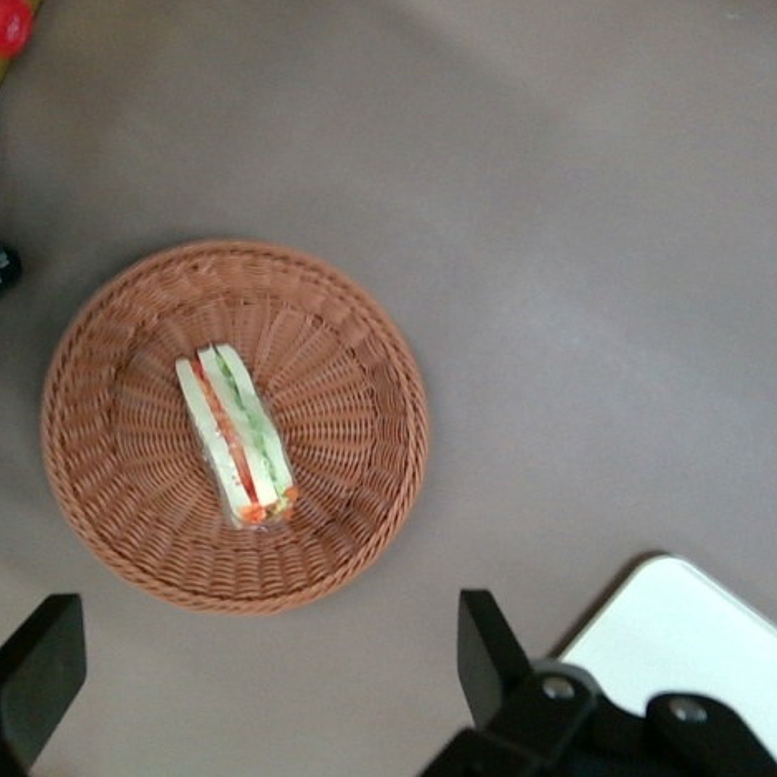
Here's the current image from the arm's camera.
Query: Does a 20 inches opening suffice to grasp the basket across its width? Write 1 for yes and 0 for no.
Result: 1
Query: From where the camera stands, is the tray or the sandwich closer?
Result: the sandwich
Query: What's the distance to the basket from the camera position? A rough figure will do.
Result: 21 inches
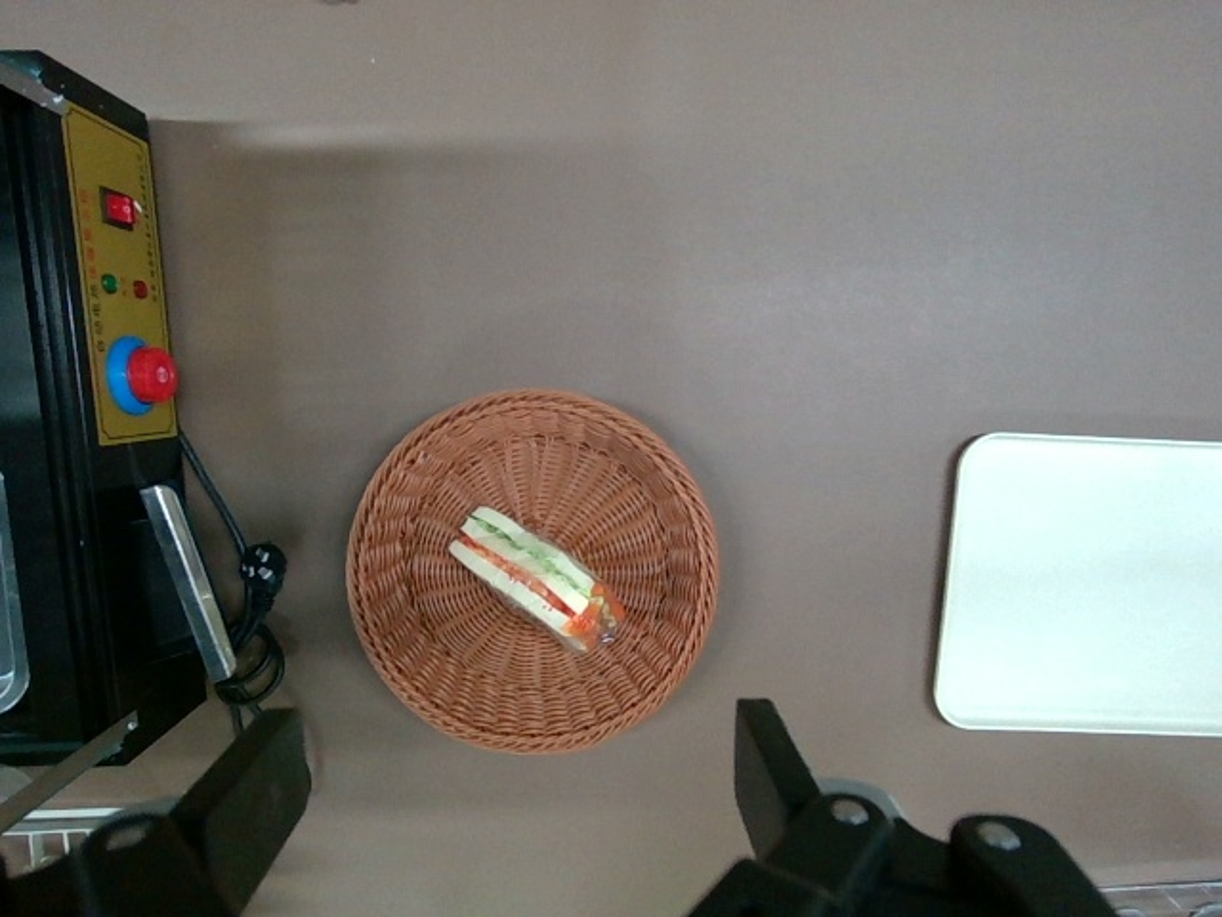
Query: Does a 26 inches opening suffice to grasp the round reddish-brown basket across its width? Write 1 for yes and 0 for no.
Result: 1
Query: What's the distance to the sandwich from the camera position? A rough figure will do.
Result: 21 inches
